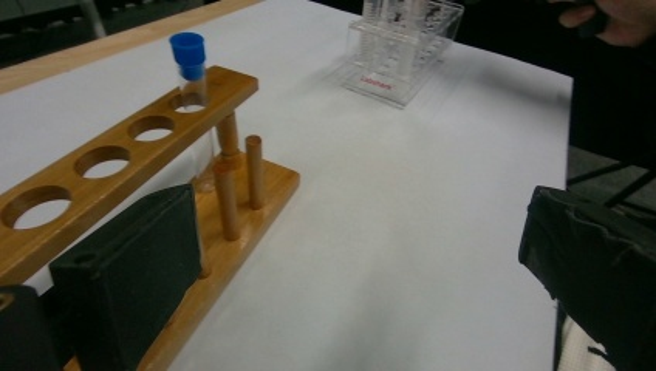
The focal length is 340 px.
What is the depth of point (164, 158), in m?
0.163
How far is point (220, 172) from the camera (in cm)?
17.2
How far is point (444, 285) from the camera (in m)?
0.219
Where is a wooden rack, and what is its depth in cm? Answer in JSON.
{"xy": [30, 245], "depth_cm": 11.8}
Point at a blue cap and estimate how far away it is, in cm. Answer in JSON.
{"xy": [187, 45], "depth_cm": 16.3}
